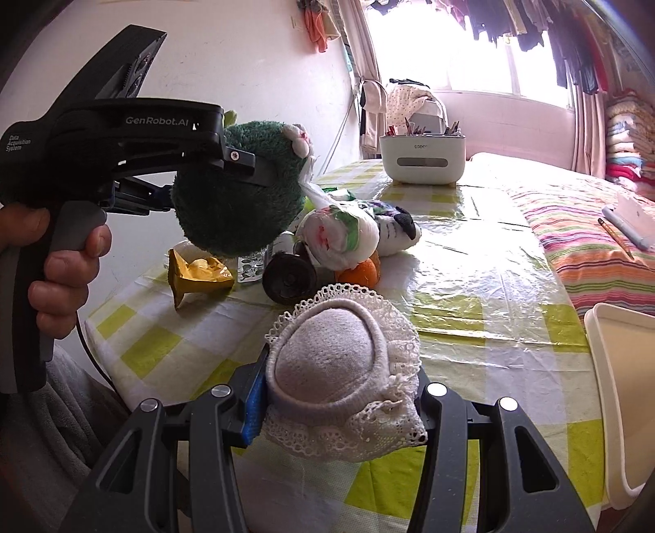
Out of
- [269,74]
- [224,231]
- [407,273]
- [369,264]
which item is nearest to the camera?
[224,231]

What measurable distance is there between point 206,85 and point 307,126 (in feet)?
1.94

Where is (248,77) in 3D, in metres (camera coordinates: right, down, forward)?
(-0.289, -0.736, 0.668)

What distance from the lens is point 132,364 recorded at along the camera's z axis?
0.543ft

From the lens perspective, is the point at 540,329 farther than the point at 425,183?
No

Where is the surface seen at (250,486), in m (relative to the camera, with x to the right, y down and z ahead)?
(-0.038, 0.101, 0.088)

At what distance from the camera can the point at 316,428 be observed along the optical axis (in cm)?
7.3

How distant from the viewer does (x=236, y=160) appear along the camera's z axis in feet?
0.39

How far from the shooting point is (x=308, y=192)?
6.95 inches

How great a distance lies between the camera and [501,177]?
2.104 ft

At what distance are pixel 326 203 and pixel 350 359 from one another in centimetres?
12.3

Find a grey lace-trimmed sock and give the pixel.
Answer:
(328, 361)

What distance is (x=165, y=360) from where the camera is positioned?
0.17m

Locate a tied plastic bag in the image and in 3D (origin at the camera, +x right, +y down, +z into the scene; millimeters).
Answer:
(340, 234), at (8, -29, 164)

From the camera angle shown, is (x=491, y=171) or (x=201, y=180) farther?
(x=491, y=171)

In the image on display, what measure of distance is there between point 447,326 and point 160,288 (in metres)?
0.33

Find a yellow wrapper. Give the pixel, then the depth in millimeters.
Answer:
[201, 273], 227 millimeters

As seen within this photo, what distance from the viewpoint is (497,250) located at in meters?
0.24

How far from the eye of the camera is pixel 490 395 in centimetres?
10.9

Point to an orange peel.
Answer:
(362, 273)

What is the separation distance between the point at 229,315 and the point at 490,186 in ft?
2.04

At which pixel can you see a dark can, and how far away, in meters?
(291, 279), 0.182 meters
